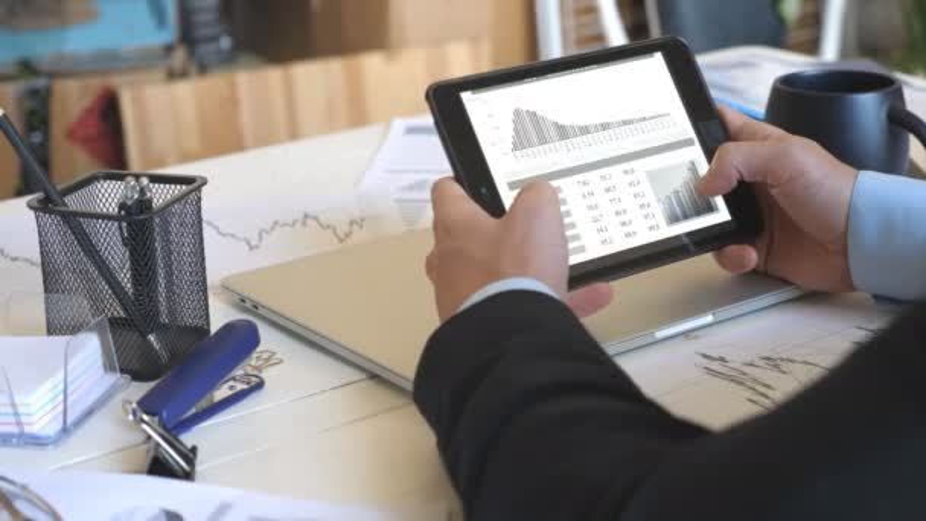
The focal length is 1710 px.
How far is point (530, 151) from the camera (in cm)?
98.2
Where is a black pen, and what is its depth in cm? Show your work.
Pixel: (140, 249)
Edge pixels: (131, 175), (165, 361)
Apparent size = √((165 - 131)² + (361 - 175)²) = 189 px
Real size ≈ 10.8 cm
Depth = focal length × real size / apparent size = 1710 × 10.8 / 189 = 97.7 cm
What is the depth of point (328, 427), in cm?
92.4
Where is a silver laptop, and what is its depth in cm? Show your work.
Pixel: (401, 303)
Edge pixels: (223, 285), (798, 294)
Apparent size = √((798 - 223)² + (294 - 285)²) = 575 px
Real size ≈ 34.7 cm
Depth = focal length × real size / apparent size = 1710 × 34.7 / 575 = 103.2 cm
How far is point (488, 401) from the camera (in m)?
0.81
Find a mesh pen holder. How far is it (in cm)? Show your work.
Pixel: (134, 265)
Edge pixels: (86, 175), (174, 363)
Apparent size = √((174 - 86)² + (363 - 175)²) = 208 px
Real size ≈ 11.9 cm
Depth = focal length × real size / apparent size = 1710 × 11.9 / 208 = 97.8 cm
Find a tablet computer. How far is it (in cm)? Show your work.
Pixel: (600, 154)
Edge pixels: (427, 93), (756, 209)
Apparent size = √((756 - 427)² + (209 - 93)²) = 349 px
Real size ≈ 20.4 cm
Depth = focal length × real size / apparent size = 1710 × 20.4 / 349 = 100.0 cm
